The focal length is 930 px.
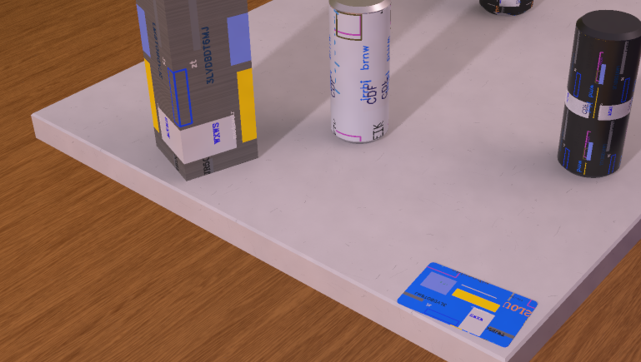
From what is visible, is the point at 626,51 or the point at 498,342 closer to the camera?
the point at 498,342

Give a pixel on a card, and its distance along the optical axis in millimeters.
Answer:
(468, 304), 663 millimeters

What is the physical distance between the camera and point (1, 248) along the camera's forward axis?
1.889 m

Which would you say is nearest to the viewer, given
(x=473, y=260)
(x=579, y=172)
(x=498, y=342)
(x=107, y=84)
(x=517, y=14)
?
(x=498, y=342)

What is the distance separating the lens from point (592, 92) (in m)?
0.746

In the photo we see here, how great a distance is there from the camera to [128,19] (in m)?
2.810

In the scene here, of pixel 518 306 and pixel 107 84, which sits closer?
pixel 518 306

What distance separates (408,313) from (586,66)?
0.249 m

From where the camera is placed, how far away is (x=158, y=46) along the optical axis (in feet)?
2.471

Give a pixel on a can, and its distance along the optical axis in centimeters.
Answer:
(359, 63), 79.6 centimeters

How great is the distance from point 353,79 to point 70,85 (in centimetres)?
180.9

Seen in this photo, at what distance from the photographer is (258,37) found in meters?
1.038

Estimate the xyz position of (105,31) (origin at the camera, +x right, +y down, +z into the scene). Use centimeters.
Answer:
(-63.6, -44.4, 274.5)

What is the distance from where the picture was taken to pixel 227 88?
0.776 metres

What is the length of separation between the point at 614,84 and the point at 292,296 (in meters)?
1.089

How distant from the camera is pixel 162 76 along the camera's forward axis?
0.768 metres

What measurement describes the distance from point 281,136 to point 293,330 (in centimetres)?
86.9

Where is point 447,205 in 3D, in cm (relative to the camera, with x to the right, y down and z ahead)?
(10.4, 2.0, 76.4)

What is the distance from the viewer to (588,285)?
27.63 inches
